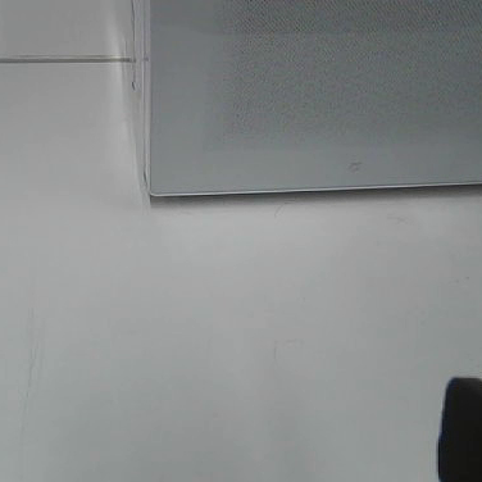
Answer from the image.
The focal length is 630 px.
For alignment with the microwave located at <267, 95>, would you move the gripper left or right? right
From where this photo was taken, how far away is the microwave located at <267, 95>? approx. 0.470 m
